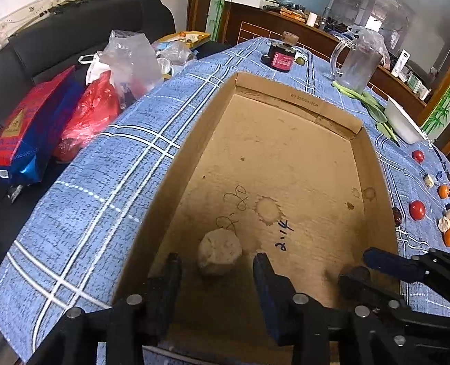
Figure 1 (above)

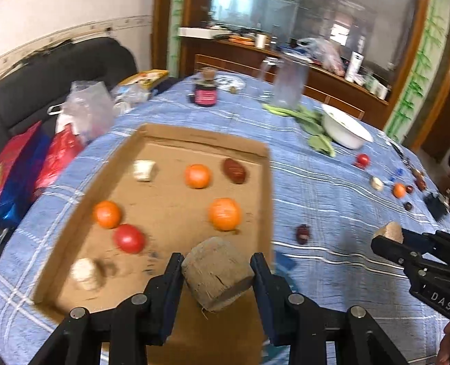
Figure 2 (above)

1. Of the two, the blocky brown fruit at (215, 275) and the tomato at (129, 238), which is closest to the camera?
The blocky brown fruit
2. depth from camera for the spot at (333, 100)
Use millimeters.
902 mm
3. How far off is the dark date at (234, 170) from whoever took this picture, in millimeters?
285 mm
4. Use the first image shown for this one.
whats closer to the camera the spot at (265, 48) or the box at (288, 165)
The box at (288, 165)
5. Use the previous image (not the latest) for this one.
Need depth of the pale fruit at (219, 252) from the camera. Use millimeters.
117 mm
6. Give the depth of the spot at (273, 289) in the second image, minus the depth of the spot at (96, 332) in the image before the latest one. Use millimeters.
25 mm
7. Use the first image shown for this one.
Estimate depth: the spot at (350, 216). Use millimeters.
194 mm
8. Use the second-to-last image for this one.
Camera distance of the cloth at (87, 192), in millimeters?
142 mm
